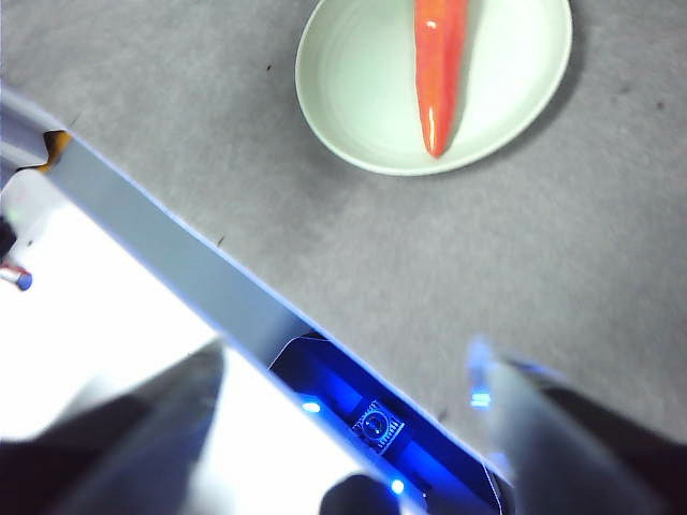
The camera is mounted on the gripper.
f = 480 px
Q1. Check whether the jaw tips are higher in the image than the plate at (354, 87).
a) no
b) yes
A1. a)

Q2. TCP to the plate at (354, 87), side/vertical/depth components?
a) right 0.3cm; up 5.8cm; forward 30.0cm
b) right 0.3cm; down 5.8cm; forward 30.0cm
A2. a)

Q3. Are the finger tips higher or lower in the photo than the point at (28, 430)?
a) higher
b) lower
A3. a)

